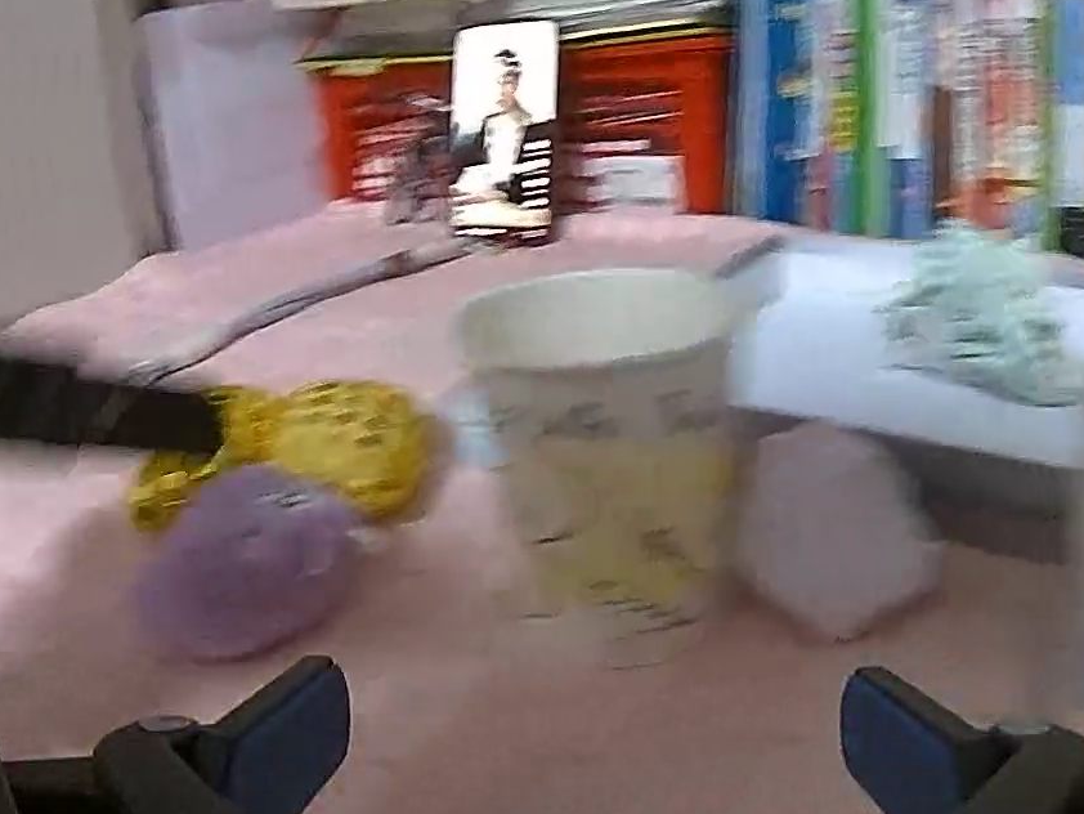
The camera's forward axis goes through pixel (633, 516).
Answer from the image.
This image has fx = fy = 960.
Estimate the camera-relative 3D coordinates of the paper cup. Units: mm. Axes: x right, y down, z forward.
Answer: (0, 3, 214)
